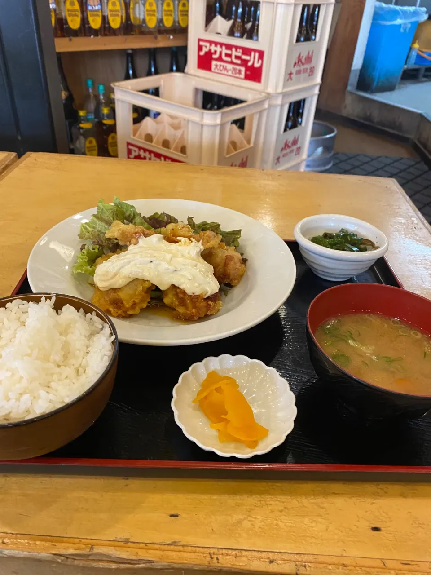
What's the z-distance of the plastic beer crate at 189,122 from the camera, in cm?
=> Approximately 167 cm.
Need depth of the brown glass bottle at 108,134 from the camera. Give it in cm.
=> Approximately 224 cm.
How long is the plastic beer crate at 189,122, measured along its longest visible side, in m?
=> Approximately 0.47 m.
